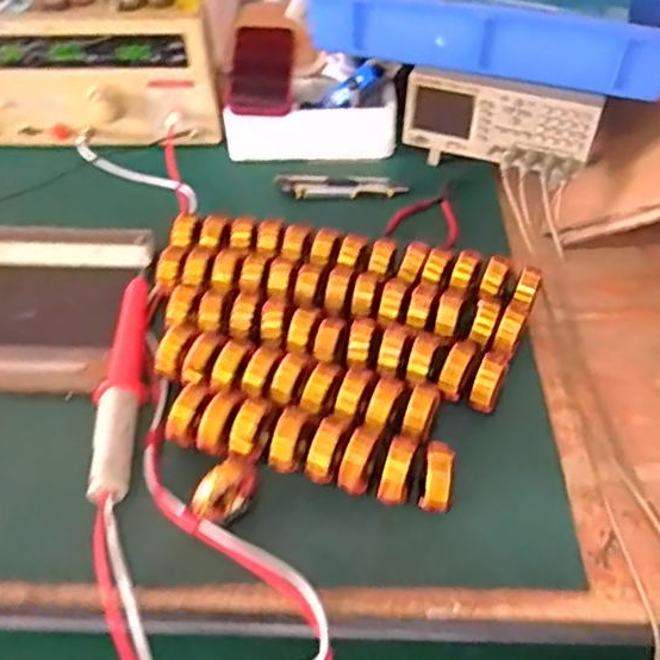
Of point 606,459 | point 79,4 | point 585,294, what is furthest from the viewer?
point 79,4

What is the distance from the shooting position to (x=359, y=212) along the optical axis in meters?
0.818

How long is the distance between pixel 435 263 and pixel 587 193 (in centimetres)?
21.6

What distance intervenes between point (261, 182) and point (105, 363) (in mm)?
318

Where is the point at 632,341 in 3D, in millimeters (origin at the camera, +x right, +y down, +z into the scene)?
(303, 11, 685)

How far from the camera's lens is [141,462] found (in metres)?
0.588

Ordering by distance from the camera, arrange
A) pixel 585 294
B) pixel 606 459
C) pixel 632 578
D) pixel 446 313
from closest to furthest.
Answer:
1. pixel 632 578
2. pixel 606 459
3. pixel 446 313
4. pixel 585 294

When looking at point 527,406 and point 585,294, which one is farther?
point 585,294

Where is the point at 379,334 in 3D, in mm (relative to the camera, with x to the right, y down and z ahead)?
(46, 4, 634)

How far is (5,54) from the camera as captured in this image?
32.06 inches

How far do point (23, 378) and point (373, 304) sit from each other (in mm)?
337

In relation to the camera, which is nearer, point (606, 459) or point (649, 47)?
point (606, 459)

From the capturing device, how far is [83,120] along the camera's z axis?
34.44 inches

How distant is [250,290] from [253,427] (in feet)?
0.517

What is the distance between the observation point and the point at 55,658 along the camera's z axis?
1115 mm

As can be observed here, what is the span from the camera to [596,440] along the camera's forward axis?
60.3 centimetres

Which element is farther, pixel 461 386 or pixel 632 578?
pixel 461 386

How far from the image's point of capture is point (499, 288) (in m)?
0.673

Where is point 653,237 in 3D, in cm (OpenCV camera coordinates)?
(36.5, -10.4, 77.3)

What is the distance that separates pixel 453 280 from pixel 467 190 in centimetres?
22.6

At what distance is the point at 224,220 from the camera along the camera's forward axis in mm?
736

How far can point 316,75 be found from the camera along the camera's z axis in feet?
2.879

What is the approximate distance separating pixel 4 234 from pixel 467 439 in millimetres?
526
